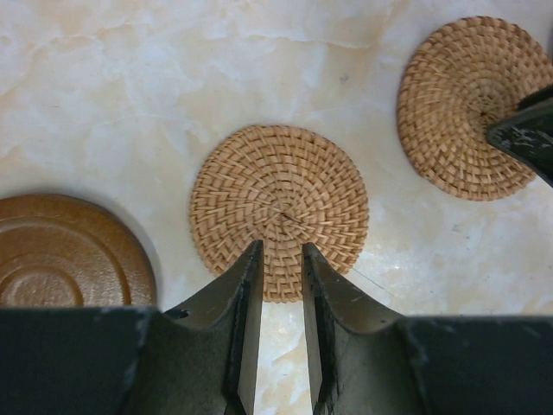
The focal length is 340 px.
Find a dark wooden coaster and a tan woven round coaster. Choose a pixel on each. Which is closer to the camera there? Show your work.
Dark wooden coaster: pixel (67, 254), depth: about 16.7 cm
Tan woven round coaster: pixel (467, 77), depth: about 19.4 cm
Compare the depths: 16.7 < 19.4
Closer: dark wooden coaster
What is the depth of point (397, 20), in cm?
19.2
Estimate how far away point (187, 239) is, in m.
0.184
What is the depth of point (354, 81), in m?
0.190
